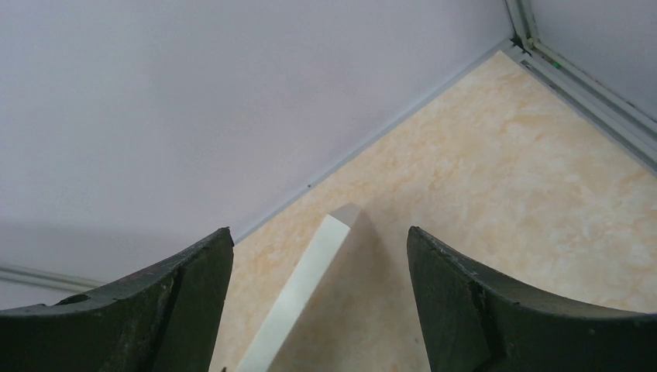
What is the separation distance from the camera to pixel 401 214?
619mm

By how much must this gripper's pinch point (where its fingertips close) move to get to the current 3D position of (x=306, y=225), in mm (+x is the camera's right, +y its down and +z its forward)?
(-47, 65, 611)

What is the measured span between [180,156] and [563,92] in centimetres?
70.7

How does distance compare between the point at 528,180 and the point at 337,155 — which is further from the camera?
the point at 337,155

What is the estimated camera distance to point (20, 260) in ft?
2.617

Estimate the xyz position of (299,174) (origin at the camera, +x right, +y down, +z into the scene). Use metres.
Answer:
(-0.070, -0.032, 0.798)

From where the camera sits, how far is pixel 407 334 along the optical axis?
1.704ft

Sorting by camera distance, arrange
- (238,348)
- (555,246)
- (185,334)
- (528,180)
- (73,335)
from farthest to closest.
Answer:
(238,348) > (528,180) > (555,246) > (185,334) > (73,335)

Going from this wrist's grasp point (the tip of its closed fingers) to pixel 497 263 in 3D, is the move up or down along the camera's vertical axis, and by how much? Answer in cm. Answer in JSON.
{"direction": "down", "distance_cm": 8.9}

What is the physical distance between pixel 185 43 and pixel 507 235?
1.898 feet

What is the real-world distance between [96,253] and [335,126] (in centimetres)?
68.6

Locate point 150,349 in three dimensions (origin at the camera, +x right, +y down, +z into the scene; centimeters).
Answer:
(-4.2, 3.8, 7.8)

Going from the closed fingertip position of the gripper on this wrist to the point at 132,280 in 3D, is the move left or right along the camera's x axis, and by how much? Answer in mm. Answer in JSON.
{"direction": "left", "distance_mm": 48}

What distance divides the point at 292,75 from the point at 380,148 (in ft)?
0.793

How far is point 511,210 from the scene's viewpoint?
501mm

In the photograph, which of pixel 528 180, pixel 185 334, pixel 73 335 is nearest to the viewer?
pixel 73 335

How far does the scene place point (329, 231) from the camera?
31.8 cm

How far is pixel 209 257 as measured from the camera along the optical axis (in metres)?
0.116

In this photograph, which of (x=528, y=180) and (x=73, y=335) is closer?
(x=73, y=335)

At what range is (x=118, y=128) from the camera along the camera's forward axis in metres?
0.612

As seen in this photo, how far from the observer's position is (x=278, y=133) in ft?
2.301

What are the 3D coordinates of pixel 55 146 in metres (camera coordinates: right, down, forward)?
(-0.504, -0.076, 0.610)

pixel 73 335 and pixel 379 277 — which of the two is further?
pixel 379 277

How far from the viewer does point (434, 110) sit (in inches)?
26.55

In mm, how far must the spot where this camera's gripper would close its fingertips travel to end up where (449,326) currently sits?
67

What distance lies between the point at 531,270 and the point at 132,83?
0.680 meters

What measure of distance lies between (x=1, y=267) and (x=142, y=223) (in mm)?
349
